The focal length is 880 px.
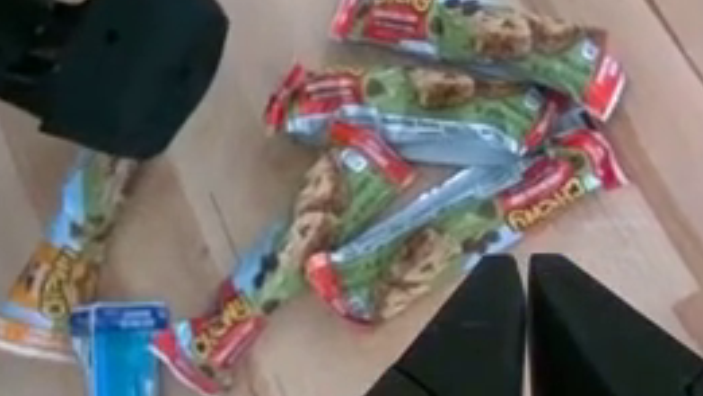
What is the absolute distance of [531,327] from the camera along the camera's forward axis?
92 mm

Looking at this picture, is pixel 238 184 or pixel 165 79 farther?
pixel 238 184

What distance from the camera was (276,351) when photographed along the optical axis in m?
0.39

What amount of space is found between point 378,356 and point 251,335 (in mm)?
53

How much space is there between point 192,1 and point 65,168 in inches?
6.54

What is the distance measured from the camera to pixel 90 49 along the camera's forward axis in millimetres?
315

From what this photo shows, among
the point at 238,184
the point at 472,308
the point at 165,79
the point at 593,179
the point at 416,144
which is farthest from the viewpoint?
the point at 238,184

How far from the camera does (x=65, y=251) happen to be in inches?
16.00

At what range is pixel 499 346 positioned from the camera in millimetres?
79

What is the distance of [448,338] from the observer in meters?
0.08

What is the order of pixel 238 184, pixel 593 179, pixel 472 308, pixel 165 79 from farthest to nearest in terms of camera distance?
pixel 238 184 > pixel 593 179 > pixel 165 79 > pixel 472 308

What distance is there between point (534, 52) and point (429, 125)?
52 millimetres

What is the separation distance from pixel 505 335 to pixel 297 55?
1.112 ft

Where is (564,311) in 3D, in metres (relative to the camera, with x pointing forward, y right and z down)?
(0.087, 0.021, 0.011)

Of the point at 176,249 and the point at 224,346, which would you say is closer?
the point at 224,346

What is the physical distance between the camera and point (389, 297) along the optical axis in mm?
356

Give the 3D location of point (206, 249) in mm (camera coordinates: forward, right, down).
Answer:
(409, -64, 23)

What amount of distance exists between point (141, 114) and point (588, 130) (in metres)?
0.17

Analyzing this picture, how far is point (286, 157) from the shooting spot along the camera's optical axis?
40.1 cm

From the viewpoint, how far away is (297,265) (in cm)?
36.8

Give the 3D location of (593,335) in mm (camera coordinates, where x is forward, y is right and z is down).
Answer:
(81, 23, 13)

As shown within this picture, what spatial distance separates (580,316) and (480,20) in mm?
280

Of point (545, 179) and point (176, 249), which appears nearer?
point (545, 179)
